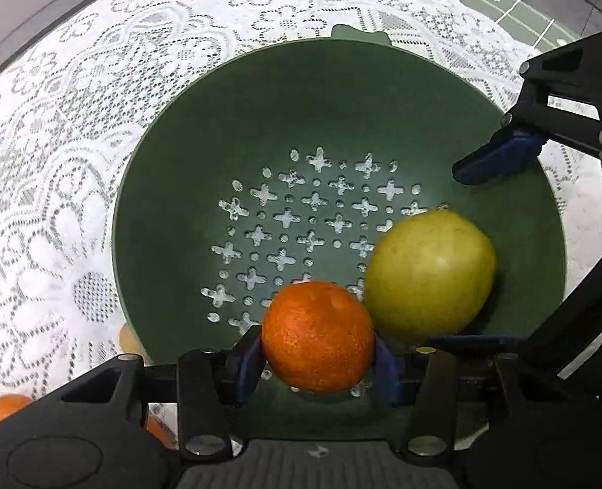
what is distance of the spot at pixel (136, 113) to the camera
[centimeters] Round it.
Roughly 26 centimeters.

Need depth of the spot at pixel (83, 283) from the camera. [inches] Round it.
Close to 8 inches.

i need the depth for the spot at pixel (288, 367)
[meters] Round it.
Approximately 0.13 meters.

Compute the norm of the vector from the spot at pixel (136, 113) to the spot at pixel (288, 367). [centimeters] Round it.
They're about 23 centimeters apart.

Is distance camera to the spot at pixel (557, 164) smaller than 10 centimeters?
no

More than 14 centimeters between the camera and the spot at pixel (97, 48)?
yes

